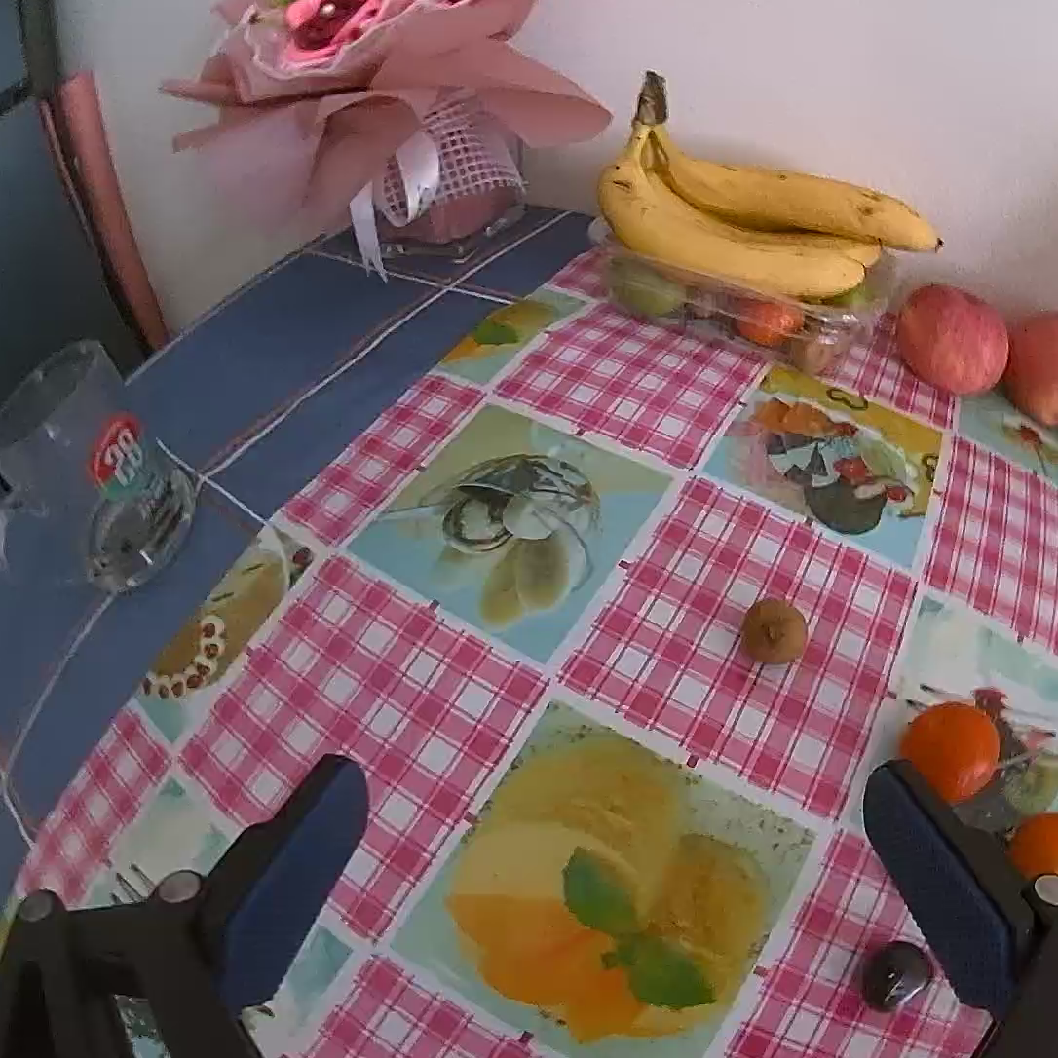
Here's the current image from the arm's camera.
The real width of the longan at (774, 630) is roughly 3 cm.
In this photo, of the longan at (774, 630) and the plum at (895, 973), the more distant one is the longan.
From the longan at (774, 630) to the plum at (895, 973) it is 14 cm.
